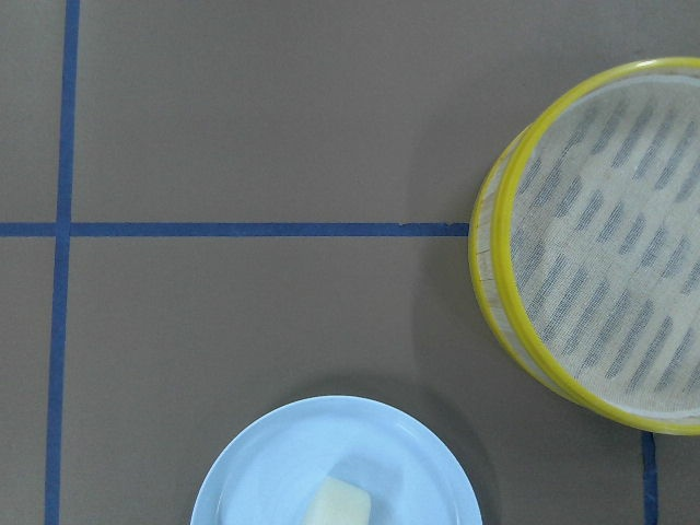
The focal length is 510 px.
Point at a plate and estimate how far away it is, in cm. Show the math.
Position in the image: (361, 442)
Edge pixels: (217, 460), (455, 460)
Size in pixels = 455 - 217 = 238 px
Physical size ~ 15.0 cm
Depth = focal length * physical size / size in pixels = 510 * 15.0 / 238 = 32.1 cm
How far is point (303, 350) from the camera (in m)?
0.35
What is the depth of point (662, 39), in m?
0.36
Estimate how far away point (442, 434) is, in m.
0.34
